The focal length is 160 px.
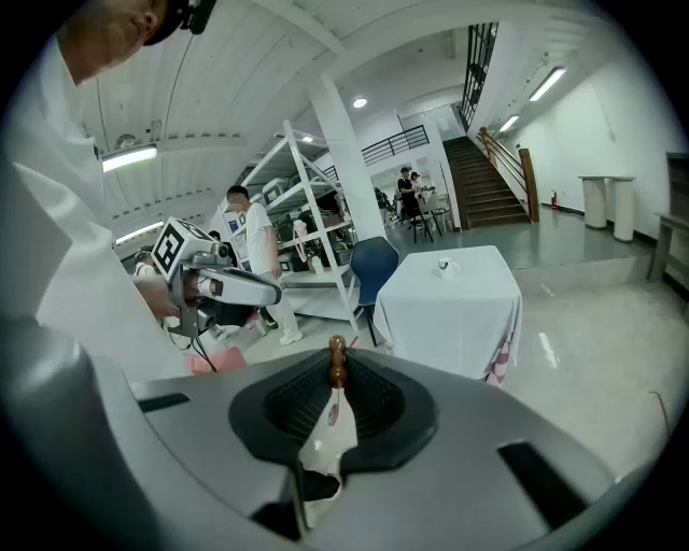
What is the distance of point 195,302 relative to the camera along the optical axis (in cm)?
15.3

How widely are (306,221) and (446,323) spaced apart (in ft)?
5.030

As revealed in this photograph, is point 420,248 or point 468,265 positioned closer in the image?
point 468,265

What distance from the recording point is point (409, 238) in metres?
3.353

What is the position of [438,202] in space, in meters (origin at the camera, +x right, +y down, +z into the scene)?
(1.964, -1.451, 2.914)

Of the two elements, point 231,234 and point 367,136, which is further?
point 367,136

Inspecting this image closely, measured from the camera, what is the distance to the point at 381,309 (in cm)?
82.7

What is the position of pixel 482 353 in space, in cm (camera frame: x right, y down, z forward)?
(65.6, 37.6, 57.9)

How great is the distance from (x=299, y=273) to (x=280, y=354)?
0.947 meters

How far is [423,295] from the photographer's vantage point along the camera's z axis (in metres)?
0.690

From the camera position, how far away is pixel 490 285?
54.8 centimetres

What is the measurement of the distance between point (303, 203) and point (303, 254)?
90.3 cm

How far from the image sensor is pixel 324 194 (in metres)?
1.810

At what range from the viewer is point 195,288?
0.470 ft

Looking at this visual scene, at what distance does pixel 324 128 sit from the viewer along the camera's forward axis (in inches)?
51.45

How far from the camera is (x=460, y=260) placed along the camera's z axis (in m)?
0.845

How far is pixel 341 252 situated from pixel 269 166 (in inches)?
45.93

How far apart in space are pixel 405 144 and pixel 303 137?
20.948ft

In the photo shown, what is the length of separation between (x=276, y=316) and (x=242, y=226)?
1306 millimetres

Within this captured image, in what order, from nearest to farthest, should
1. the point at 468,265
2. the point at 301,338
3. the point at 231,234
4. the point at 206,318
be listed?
the point at 206,318
the point at 468,265
the point at 301,338
the point at 231,234

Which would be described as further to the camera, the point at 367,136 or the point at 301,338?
the point at 367,136

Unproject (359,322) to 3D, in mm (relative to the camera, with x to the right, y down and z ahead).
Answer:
(172, 524, 1700)

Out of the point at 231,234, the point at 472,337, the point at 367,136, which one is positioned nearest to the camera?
the point at 472,337
